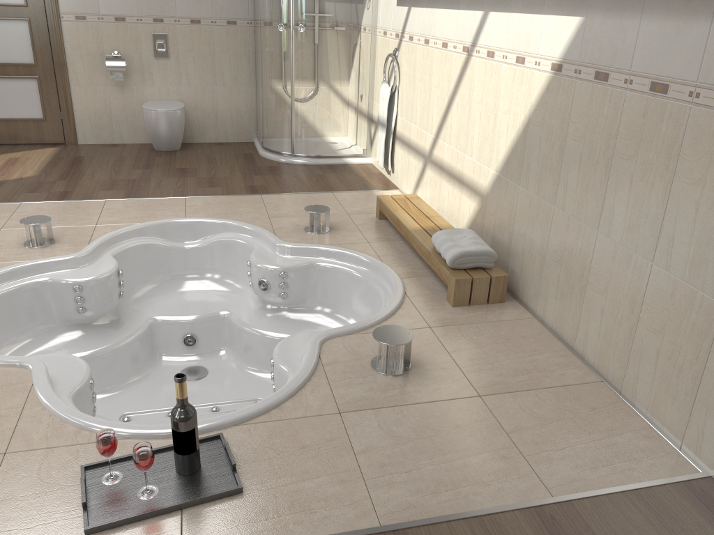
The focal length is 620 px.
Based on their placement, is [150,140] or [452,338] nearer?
[452,338]

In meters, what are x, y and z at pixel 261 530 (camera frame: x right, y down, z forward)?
(-0.24, 0.67, 1.57)

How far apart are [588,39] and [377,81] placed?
9.14 ft

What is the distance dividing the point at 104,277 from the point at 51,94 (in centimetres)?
295

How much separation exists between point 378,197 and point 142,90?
276cm

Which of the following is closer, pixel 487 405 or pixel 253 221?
pixel 487 405

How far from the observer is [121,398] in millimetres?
3119

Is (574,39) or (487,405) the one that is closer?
(487,405)

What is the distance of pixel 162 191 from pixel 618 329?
314 cm

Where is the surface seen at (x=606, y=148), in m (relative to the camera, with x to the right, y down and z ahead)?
(0.89, -0.42, 2.20)

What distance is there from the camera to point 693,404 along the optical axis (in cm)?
187

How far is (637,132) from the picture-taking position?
6.68ft

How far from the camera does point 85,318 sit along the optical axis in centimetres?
313

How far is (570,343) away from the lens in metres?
2.50

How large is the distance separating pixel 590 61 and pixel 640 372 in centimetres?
112

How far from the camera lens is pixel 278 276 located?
3263mm

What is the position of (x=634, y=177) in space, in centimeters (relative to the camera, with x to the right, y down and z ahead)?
(93, -30, 206)

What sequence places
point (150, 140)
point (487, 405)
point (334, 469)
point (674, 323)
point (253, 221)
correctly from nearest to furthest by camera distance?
point (334, 469)
point (674, 323)
point (487, 405)
point (253, 221)
point (150, 140)

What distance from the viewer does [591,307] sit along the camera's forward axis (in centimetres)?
234

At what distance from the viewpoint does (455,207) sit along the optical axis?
3.54 metres

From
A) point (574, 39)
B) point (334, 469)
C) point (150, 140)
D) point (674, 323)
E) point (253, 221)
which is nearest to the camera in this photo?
point (334, 469)

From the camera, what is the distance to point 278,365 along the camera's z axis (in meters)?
2.40

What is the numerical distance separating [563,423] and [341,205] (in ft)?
7.83
